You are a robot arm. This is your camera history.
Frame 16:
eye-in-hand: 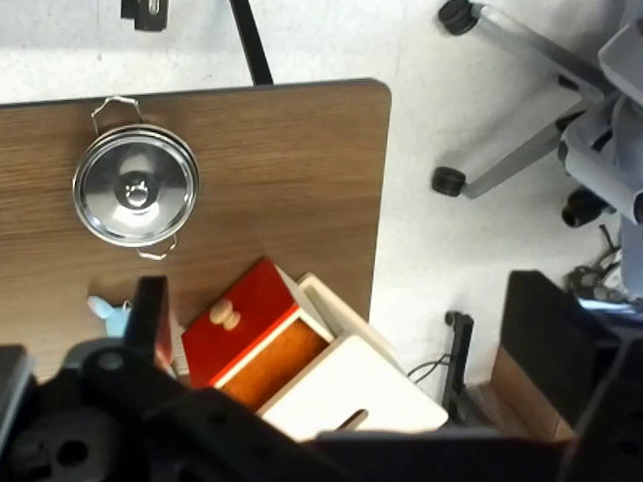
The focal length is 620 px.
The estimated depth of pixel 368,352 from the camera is 502 mm.
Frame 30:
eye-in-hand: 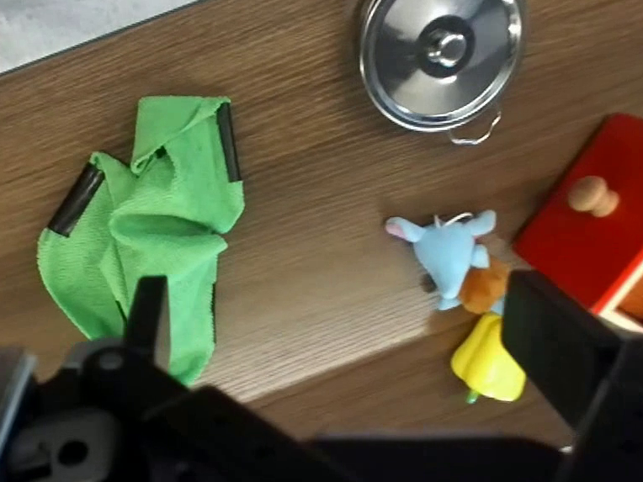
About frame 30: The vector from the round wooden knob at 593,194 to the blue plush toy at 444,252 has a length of 90 mm.
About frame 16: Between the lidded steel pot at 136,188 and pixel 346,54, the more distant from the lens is pixel 346,54.
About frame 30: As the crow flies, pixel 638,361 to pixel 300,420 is 388 mm.
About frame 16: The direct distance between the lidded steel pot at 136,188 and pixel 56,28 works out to 701 mm.
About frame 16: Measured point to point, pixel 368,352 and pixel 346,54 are 844 mm apart.
